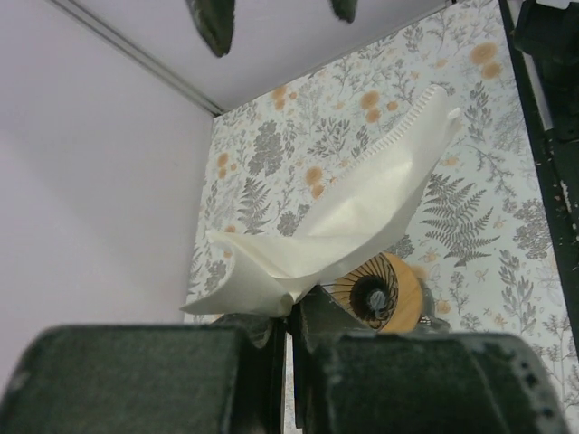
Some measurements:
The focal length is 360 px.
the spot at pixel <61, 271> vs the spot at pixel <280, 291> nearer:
the spot at pixel <280, 291>
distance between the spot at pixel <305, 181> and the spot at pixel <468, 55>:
36.0 centimeters
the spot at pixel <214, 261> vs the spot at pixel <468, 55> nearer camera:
the spot at pixel <468, 55>
